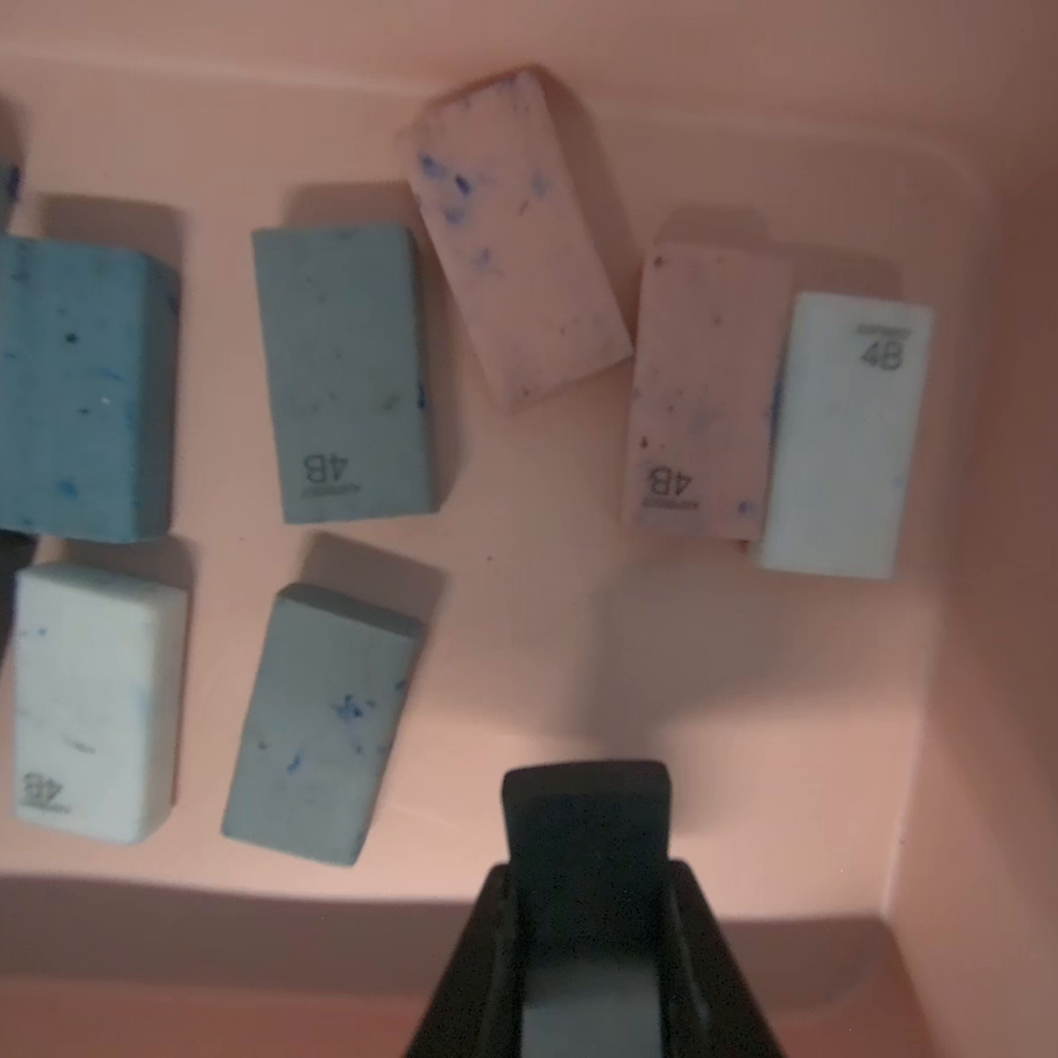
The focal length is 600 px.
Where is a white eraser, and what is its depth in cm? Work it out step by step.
Pixel: (100, 626)
Endpoints: (86, 836), (103, 571)
Apparent span = sqrt((103 - 86)^2 + (836 - 571)^2) = 266 px
Physical span: about 4.6 cm
Depth = focal length * physical span / apparent span = 600 * 4.6 / 266 = 10.4 cm
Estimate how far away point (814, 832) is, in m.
0.127
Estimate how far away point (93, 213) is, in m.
0.101
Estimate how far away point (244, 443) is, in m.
0.108
